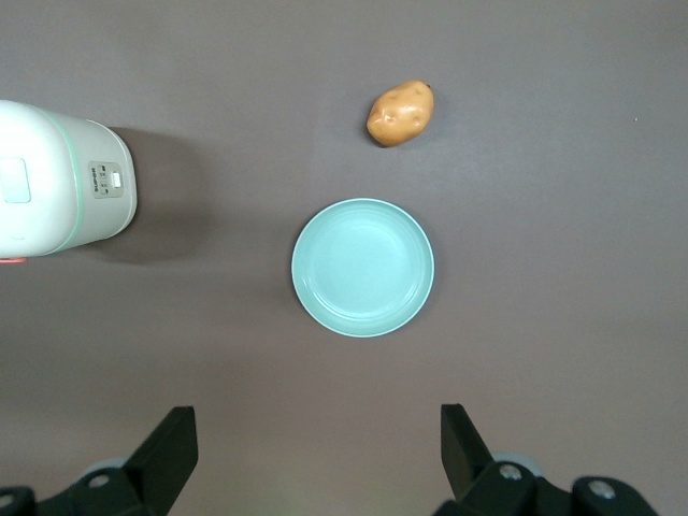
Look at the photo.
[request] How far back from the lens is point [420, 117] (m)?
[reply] About 0.515 metres from the camera.
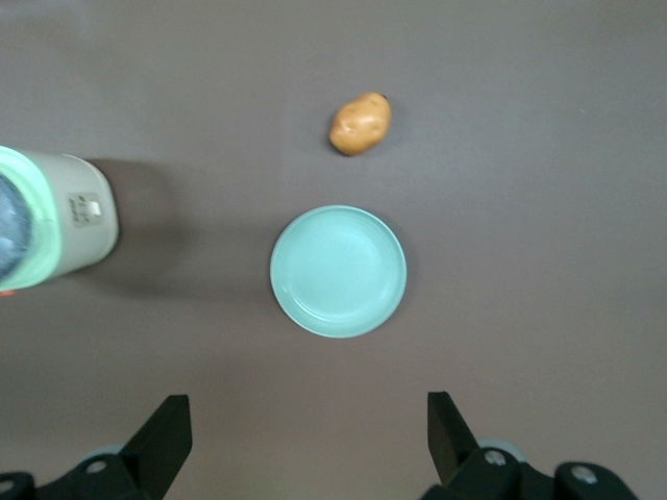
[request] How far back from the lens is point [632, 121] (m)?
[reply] About 0.574 metres from the camera.
